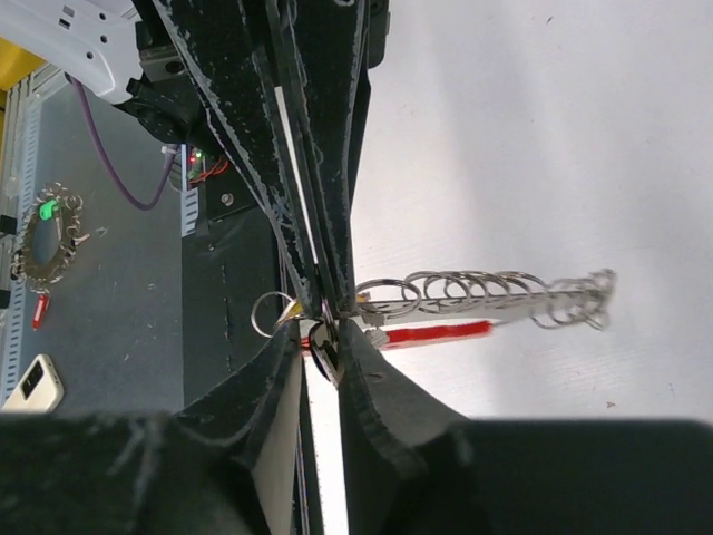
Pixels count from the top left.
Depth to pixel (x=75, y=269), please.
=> 0.646m
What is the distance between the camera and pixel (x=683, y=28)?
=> 0.355m
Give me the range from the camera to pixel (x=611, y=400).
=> 0.324m
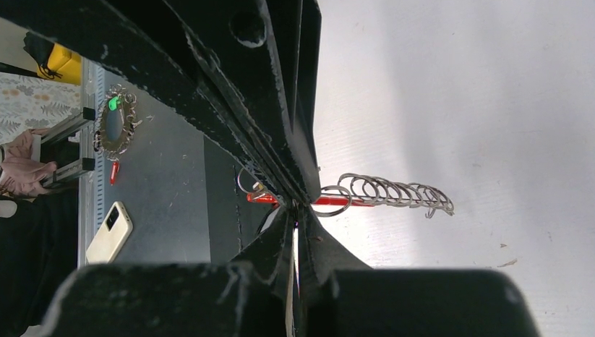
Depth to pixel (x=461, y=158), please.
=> 0.308m
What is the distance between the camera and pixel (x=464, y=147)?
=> 0.308m
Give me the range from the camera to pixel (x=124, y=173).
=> 0.656m
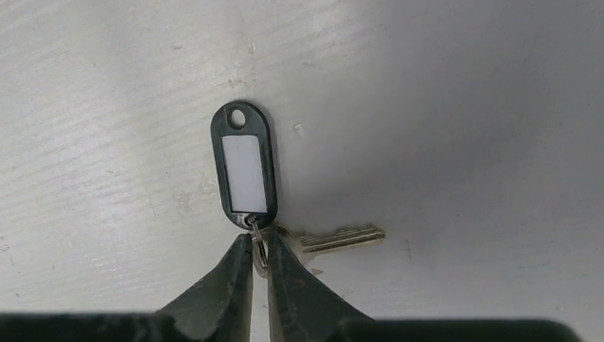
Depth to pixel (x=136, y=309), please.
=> 0.187m
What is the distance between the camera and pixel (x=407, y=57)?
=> 0.130m
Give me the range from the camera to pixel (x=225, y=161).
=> 0.152m
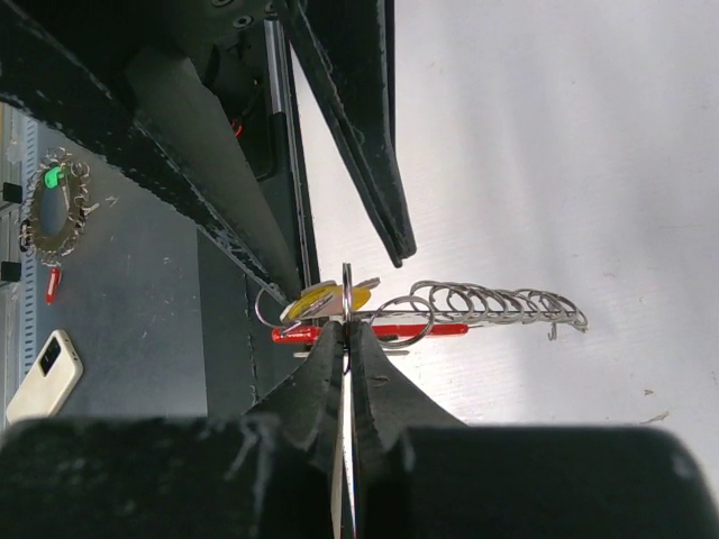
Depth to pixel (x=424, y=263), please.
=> 0.391m
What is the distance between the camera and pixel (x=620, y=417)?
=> 0.309m
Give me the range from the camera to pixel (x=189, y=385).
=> 0.509m
